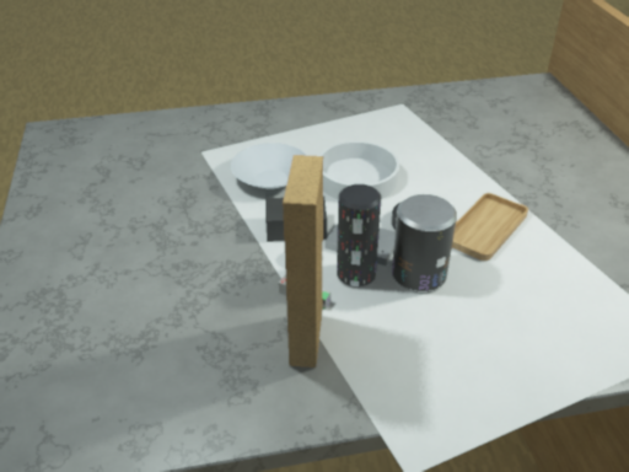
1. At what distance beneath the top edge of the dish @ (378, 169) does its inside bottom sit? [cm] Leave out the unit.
3.0
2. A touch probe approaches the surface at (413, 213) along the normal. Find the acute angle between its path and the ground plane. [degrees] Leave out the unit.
89
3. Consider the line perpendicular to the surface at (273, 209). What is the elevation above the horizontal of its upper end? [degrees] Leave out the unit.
90
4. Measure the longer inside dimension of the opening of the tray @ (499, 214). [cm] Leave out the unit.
13.3
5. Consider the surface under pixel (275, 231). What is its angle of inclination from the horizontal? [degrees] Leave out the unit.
90
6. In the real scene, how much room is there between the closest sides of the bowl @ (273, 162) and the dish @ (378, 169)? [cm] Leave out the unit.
1.1
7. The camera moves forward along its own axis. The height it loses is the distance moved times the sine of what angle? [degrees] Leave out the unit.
39
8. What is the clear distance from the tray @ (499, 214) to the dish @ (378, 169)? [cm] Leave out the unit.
12.0
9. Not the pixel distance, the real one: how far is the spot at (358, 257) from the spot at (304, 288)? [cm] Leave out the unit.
16.3
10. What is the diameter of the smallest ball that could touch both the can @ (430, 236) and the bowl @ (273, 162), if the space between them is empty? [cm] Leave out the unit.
20.7
